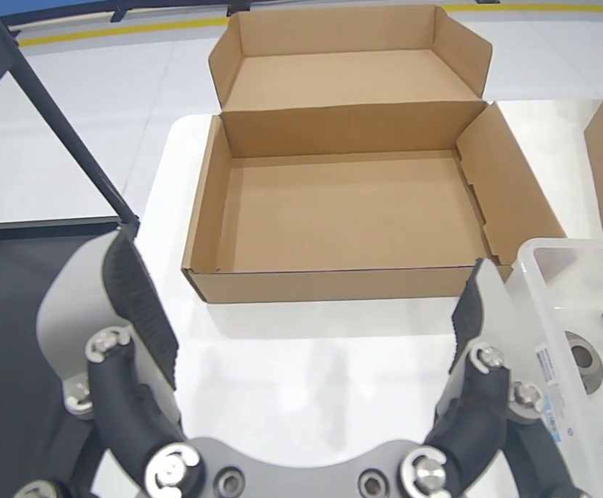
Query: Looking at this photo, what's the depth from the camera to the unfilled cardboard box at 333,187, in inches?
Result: 15.9 inches.
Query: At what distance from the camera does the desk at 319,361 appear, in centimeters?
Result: 29.9 centimeters.
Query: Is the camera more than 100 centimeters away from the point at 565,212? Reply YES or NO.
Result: NO.
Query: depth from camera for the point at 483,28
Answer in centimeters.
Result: 150.7 centimeters.
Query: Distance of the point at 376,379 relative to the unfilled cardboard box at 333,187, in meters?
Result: 0.212 meters.
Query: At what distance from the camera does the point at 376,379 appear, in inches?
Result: 11.5 inches.
